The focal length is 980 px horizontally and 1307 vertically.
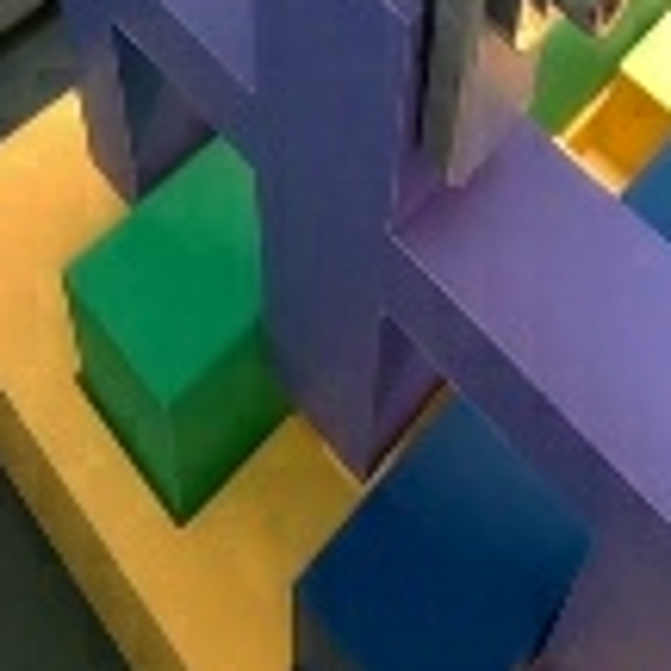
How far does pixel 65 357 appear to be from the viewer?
0.23 meters

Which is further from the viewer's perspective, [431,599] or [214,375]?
[214,375]

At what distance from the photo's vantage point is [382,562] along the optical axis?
0.587 ft

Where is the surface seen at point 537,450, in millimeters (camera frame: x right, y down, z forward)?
(30, 13, 148)

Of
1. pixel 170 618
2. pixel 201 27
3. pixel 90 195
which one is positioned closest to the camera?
pixel 201 27

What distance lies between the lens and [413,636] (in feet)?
0.57

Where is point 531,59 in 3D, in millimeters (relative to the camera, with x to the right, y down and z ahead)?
(28, -29, 137)

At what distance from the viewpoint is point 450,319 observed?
14.8 cm

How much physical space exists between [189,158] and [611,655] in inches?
5.11

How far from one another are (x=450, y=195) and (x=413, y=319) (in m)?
0.02

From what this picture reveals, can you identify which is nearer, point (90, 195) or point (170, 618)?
point (170, 618)

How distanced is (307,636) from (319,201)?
6.3cm

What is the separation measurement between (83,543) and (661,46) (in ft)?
0.66

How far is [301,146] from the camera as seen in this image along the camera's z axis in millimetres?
155

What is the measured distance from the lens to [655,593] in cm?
14.3

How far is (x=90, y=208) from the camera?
0.828ft

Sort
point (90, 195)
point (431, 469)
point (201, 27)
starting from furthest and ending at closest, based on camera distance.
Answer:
point (90, 195) > point (431, 469) > point (201, 27)

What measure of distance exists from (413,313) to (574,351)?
0.086ft

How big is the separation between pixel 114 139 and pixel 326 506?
0.08 m

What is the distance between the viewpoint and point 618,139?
30.2 centimetres

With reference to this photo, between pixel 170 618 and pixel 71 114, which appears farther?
pixel 71 114

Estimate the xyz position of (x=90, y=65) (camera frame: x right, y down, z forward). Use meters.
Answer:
(-0.053, -0.044, 0.208)

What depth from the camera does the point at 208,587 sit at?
21.1 centimetres
